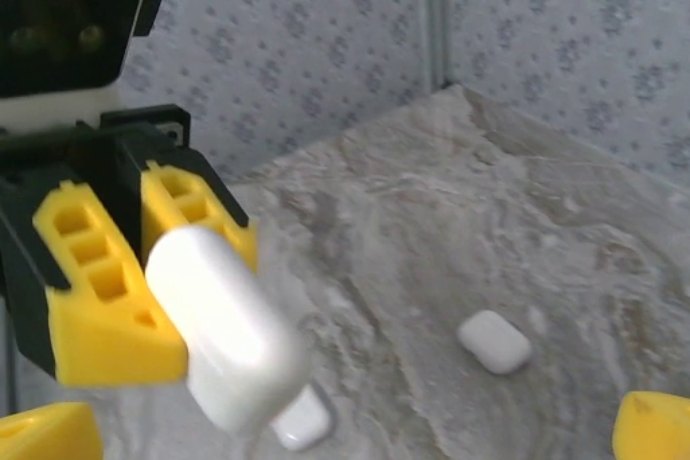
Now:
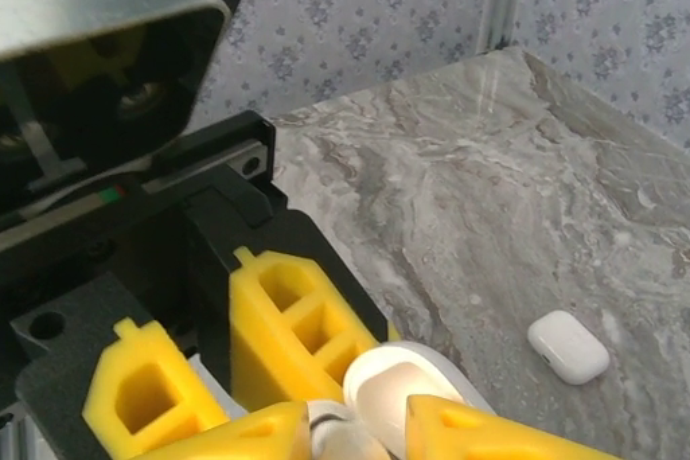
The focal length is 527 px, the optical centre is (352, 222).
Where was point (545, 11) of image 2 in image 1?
[476, 50]
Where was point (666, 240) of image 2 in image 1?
[590, 237]
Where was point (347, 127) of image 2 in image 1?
[303, 176]
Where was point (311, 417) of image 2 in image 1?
moved
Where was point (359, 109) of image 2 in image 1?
[314, 159]
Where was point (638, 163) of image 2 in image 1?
[566, 173]
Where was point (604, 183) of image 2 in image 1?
[534, 194]
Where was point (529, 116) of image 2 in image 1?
[467, 144]
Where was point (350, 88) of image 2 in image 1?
[307, 142]
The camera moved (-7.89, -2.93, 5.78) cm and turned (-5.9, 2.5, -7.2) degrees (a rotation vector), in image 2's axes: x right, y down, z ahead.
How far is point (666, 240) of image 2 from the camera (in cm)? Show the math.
Match in image 1: (590, 237)
Lens distortion: small
Without the rotation = (590, 237) rotated by (5.9, -2.5, 7.2) degrees = (562, 211)
Parallax in x = 562 - 666 = -104 px
Pixels from centre = 562 - 352 = 210 px
Depth = (focal length * move right - pixels from centre * move ahead) / parallax = (527 * (-7.89) - 210 * 5.78) / (-104) = (-4158.03 - 1213.8) / (-104) = -5371.83 / (-104) = 51.7 cm
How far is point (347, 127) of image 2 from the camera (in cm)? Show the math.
Match in image 1: (303, 176)
Lens distortion: small
Without the rotation = (303, 176) rotated by (5.9, -2.5, 7.2) degrees = (289, 113)
Parallax in x = 289 - 347 = -58 px
Pixels from centre = 289 - 352 = -63 px
Depth = (focal length * move right - pixels from centre * move ahead) / parallax = (527 * (-7.89) - (-63) * 5.78) / (-58) = (-4158.03 - (-364.14)) / (-58) = -3793.89 / (-58) = 65.4 cm
